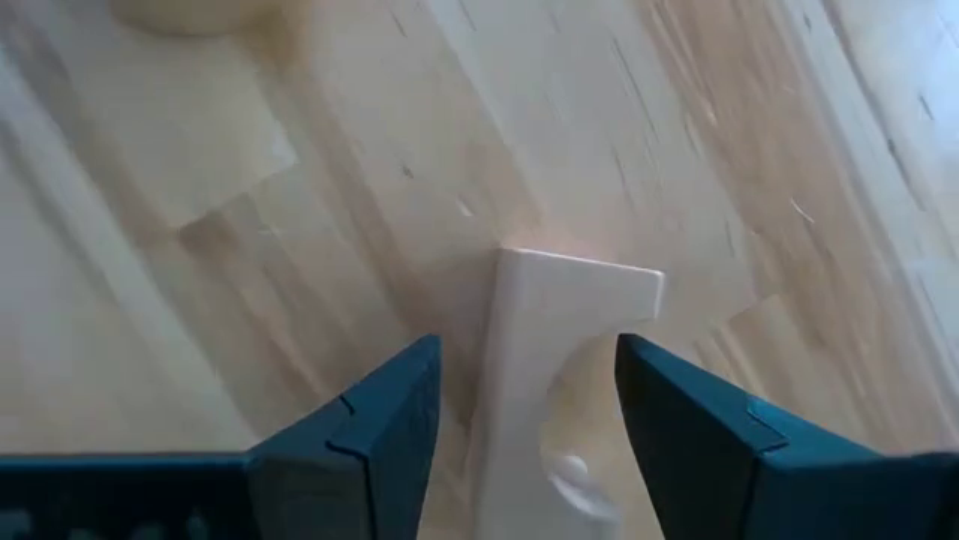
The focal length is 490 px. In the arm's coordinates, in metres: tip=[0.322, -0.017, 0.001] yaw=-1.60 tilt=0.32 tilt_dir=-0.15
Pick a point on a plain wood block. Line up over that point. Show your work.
Plain wood block: pixel (577, 302)
Going straight down, the gripper lands at: (530, 345)
Error right in the image ≈ 0.011 m
Error up in the image ≈ 0.011 m
Image right, in the arm's axes = (cos(yaw), sin(yaw)) = (cos(-1.60), sin(-1.60)) = (-0.029, -1.000)
Image up, in the arm's axes = (-sin(yaw), cos(yaw)) = (1.000, -0.029)
Move = error right × image right + error up × image up = 0.011 × (-0.029, -1.000) + 0.011 × (1.000, -0.029) = (0.011, -0.011) m
New position = tip + move = (0.322, -0.017) + (0.011, -0.011) = (0.333, -0.028) m
Length of the move = √(0.011² + (-0.011)²) = 0.016 m
Already lined up (within 0.02 m)? 0.016 < 0.02, so yes
